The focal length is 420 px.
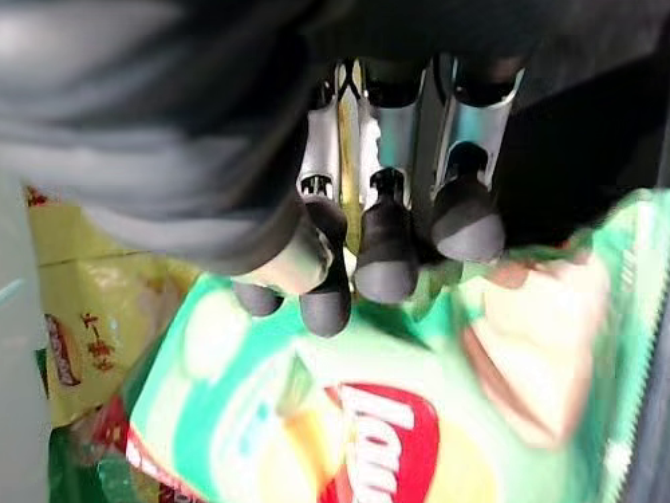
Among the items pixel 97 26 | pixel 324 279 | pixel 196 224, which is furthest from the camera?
pixel 324 279

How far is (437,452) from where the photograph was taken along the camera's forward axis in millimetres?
107

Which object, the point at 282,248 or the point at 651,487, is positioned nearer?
the point at 282,248

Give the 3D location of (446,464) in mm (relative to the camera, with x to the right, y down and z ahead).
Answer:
(29, 55, 106)

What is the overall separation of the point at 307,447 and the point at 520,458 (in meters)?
0.055

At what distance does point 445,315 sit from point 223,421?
7.3cm

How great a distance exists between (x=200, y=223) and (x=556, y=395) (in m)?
0.097

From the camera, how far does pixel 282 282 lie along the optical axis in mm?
92

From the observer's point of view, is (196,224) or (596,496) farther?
(596,496)

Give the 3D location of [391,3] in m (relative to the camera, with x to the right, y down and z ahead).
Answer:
(0.009, -0.038, 0.071)

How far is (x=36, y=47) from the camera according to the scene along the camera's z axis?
40 millimetres

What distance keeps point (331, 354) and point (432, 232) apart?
4.4 cm

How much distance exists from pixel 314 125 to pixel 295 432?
0.292ft

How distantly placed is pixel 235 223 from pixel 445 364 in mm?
73

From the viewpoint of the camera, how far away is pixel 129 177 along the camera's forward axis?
0.172ft

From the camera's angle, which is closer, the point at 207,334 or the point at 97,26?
the point at 97,26

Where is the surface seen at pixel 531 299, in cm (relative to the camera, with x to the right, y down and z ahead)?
(5.2, 1.3, 11.4)

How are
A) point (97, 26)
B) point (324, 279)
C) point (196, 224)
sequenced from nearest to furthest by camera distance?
point (97, 26) → point (196, 224) → point (324, 279)

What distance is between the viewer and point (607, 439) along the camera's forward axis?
0.112 metres

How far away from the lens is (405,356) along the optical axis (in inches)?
4.48

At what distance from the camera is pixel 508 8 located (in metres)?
0.078

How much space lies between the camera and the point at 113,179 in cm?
5.2

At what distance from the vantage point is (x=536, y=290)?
0.373ft
